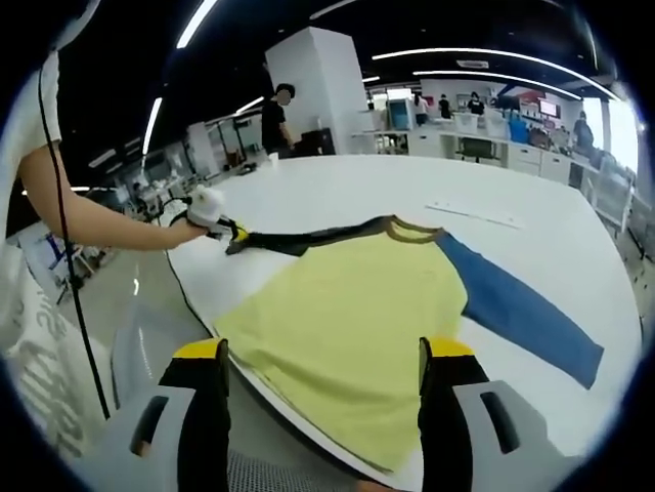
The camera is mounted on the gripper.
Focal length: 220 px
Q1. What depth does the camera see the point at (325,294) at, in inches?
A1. 14.2

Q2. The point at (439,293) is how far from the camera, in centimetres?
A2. 30.0

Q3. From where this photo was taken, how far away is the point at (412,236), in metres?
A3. 0.442

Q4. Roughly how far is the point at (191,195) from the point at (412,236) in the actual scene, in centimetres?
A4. 46.0

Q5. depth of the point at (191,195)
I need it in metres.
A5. 0.351

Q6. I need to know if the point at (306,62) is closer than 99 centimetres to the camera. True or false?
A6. false

